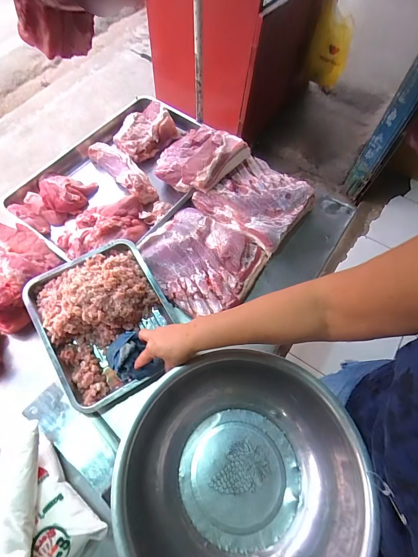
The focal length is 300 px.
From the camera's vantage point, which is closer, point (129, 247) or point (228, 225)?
point (129, 247)

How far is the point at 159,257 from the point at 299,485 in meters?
0.536

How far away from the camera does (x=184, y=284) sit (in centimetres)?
68.9

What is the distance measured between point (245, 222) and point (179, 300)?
0.260 m

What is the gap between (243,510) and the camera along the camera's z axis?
0.518 metres

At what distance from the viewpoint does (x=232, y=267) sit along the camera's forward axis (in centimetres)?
71.0

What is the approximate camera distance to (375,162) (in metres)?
1.522

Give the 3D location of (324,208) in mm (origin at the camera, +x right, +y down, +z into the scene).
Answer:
(328, -197, 851)

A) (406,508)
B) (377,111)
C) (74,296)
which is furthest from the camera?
(377,111)

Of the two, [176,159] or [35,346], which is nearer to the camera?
[35,346]

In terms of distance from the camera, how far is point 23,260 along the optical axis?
0.665 m

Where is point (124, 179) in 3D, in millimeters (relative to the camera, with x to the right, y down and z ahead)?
(-230, -271, 821)

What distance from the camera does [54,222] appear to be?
81.2cm

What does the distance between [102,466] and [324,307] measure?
49.1 centimetres

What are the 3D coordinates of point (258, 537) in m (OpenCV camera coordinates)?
(0.081, 0.428, 0.496)

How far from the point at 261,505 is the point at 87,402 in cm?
36.8

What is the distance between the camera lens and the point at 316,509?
1.617 ft

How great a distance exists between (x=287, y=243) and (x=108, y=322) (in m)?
0.475

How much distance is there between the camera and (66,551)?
47.0 cm

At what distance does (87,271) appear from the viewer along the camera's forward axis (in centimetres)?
64.2

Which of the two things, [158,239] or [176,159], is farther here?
[176,159]

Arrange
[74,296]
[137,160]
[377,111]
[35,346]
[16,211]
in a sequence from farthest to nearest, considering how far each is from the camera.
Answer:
[377,111]
[137,160]
[16,211]
[35,346]
[74,296]

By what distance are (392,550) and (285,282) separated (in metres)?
0.494
